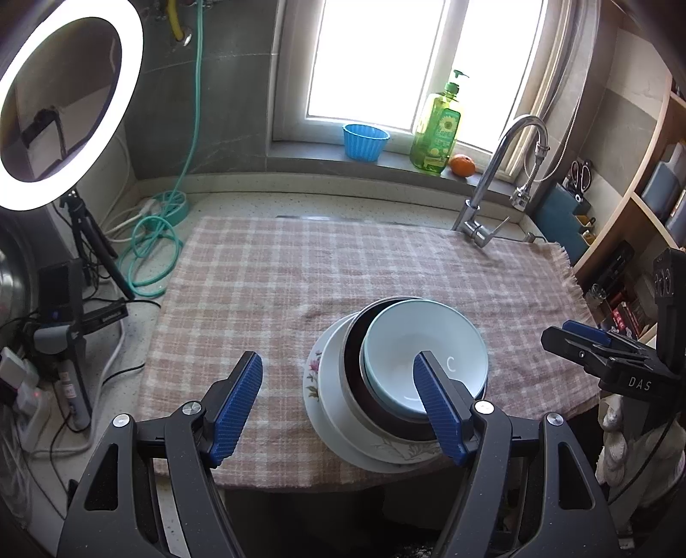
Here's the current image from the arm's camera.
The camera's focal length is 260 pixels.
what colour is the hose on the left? The hose is teal green.
What depth would a depth sensor at the camera report for the pale blue bowl at (404, 336)? (Unit: millimeters) A rough figure will do. 223 millimetres
need distance the spot at (484, 180) to the orange at (462, 165)
(Unit: millimeters) A rough figure will do. 192 millimetres
Give me the range from the camera to the green soap bottle at (435, 129). (Unit: millimeters) A rough figure will do. 504 millimetres
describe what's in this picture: Black grippers with blue pads reach toward a stack of bowls and plates on a checked cloth, with a window and a faucet behind and a lit ring light on the left.
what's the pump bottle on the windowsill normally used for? dispensing liquid soap
